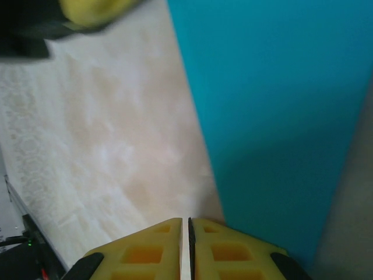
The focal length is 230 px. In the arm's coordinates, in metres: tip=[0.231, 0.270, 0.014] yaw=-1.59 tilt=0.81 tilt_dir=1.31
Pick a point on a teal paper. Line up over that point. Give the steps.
Teal paper: pixel (279, 117)
Where the gripper would land: (196, 224)
Error right in the image ≈ 0.030 m
Error up in the image ≈ 0.049 m
Image right, in the arm's axes = (cos(yaw), sin(yaw)) = (cos(-1.59), sin(-1.59)) = (-0.019, -1.000)
Image up, in the arm's axes = (-sin(yaw), cos(yaw)) = (1.000, -0.019)
Move = error right · image right + error up · image up = 0.030 · (-0.019, -1.000) + 0.049 · (1.000, -0.019) = (0.048, -0.031) m
Goal = tip + move = (0.231, 0.270) + (0.048, -0.031) = (0.279, 0.239) m
Distance to move = √(0.048² + (-0.031)²) = 0.057 m
Lined up before the move (within 0.02 m)? 0.057 ≥ 0.02, so no
